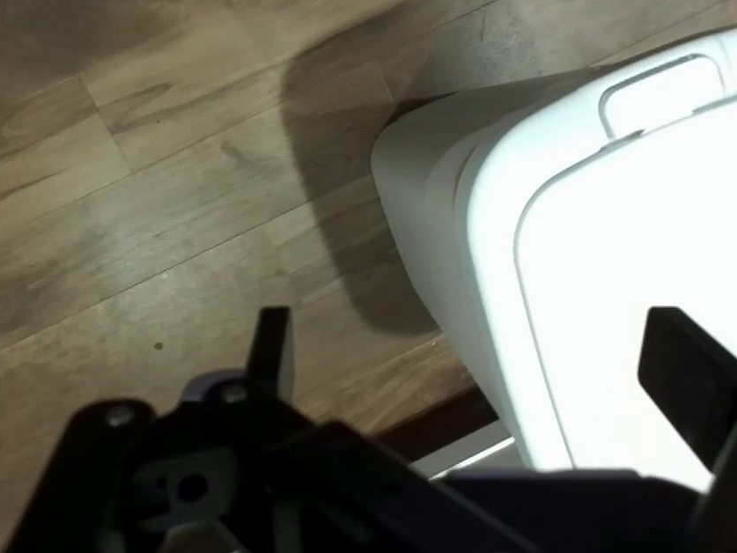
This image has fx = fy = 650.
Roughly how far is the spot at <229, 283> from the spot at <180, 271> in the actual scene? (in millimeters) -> 75 millimeters
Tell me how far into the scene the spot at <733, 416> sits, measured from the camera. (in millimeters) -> 128 millimeters
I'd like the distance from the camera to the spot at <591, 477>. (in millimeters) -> 99 millimeters
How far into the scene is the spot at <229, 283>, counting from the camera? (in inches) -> 39.5 inches
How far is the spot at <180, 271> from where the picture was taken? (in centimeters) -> 98.4 centimeters
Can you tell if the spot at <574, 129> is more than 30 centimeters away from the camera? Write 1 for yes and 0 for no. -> 1
